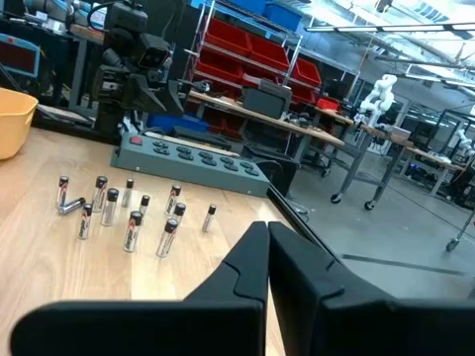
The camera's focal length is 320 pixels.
Question: Sorting the image centre and the silver-and-black cylindrical battery @ x=136, y=216 by x ascending, which comes first, the object or the centre?
A) the object
B) the centre
Answer: A)

Question: Is 'go left' good advice for getting the gripper to the black-and-silver battery @ x=168, y=235, judging by the camera view?
A) yes
B) no
Answer: A)

Question: Which half of the photo would you search to find the silver-and-black cylindrical battery @ x=136, y=216, right or left?
A) left
B) right
Answer: A)

